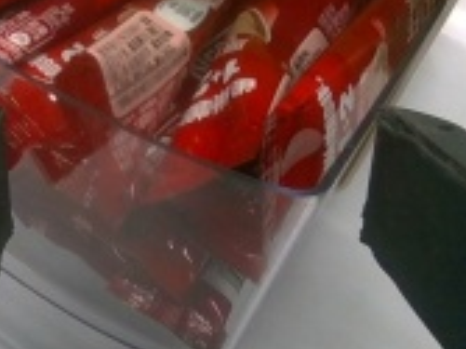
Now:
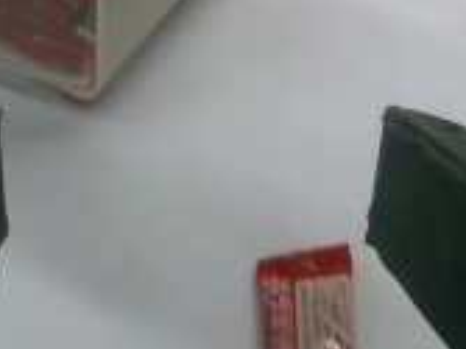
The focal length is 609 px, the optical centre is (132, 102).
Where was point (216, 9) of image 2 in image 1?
[418, 96]
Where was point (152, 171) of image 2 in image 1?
[383, 294]
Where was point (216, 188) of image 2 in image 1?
hidden
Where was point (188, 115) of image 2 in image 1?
hidden
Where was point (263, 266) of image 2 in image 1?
out of view
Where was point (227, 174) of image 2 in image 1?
out of view
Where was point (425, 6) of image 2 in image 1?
out of view
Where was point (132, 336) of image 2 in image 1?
out of view
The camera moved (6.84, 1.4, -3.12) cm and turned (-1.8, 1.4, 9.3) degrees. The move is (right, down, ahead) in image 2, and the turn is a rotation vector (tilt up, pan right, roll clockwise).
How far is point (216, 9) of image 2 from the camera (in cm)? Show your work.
In image 1: (418, 96)
Lens distortion: small
With the camera's turn undone = (418, 96) rotated by (1.8, -1.4, -9.3) degrees = (394, 33)
Shift in x = 394 − 216 = 178 px
Pixels from centre = 394 − 132 = 262 px
Depth = (focal length × move right − pixels from centre × move ahead) ÷ shift = (609 × 6.84 − 262 × (-3.12)) ÷ 178 = (4165.56 − (-817.44)) ÷ 178 = 4983 ÷ 178 = 28.0 cm
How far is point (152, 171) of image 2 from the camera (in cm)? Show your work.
In image 1: (383, 294)
Lens distortion: small
With the camera's turn undone = (383, 294) rotated by (1.8, -1.4, -9.3) degrees = (389, 230)
Shift in x = 389 − 152 = 237 px
Pixels from centre = 389 − 132 = 257 px
Depth = (focal length × move right − pixels from centre × move ahead) ÷ shift = (609 × 6.84 − 257 × (-3.12)) ÷ 237 = (4165.56 − (-801.84)) ÷ 237 = 4967.4 ÷ 237 = 21.0 cm
